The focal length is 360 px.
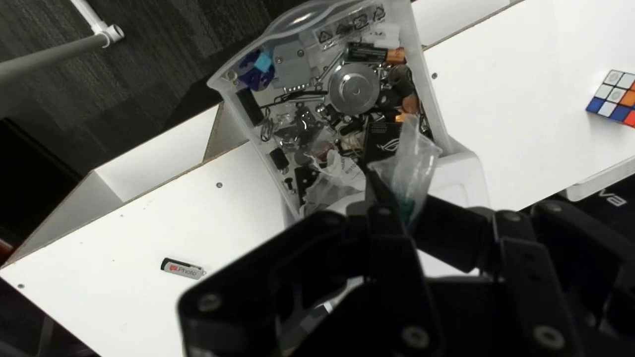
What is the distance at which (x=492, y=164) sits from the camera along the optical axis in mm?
512

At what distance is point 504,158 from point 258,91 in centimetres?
37.4

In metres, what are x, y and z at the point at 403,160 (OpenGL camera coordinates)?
(0.036, 0.009, -0.158)

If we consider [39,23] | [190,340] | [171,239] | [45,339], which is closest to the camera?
[190,340]

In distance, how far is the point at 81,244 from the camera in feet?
1.531

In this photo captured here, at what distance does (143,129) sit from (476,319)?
1.287m

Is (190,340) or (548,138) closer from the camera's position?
(190,340)

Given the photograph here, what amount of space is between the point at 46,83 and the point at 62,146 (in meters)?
0.203

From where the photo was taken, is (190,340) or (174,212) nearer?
(190,340)

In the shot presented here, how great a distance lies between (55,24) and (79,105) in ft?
0.758

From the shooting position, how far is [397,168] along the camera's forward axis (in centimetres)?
15.7

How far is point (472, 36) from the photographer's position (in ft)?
1.418

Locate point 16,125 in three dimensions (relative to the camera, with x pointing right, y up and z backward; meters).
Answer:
(-0.935, 0.171, -1.127)

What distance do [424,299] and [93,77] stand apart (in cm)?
129.0

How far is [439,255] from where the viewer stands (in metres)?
0.106

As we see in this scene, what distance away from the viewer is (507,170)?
520 mm

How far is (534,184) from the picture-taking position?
537 mm

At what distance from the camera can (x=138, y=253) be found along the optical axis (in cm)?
48.7

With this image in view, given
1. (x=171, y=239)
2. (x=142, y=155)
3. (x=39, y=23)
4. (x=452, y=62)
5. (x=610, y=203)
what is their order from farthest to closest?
(x=610, y=203)
(x=39, y=23)
(x=142, y=155)
(x=171, y=239)
(x=452, y=62)

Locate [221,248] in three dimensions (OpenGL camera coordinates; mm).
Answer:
(-135, -95, -505)

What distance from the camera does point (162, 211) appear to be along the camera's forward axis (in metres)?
0.466

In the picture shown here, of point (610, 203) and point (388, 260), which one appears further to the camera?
point (610, 203)

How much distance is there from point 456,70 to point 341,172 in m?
0.225
